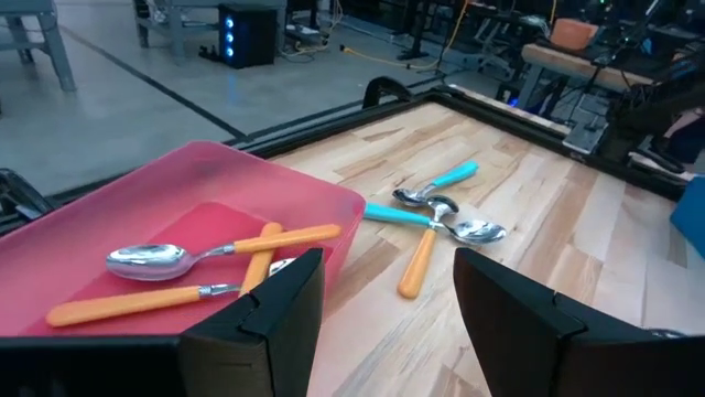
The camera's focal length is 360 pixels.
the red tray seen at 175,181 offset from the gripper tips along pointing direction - 23.3cm
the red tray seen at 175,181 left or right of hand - left
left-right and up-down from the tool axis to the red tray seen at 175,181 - left: 18.6cm / down: 4.3cm
